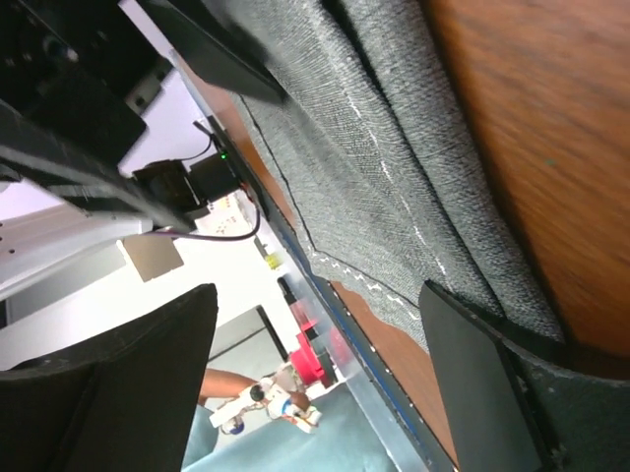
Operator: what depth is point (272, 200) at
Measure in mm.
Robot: 471 mm
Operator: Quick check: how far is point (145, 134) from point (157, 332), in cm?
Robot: 16.3 cm
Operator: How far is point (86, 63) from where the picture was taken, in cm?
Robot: 19.0 cm
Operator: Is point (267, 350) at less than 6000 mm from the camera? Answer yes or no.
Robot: yes
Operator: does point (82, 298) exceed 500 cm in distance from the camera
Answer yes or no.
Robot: no
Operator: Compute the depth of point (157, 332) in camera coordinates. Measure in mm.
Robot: 94 mm
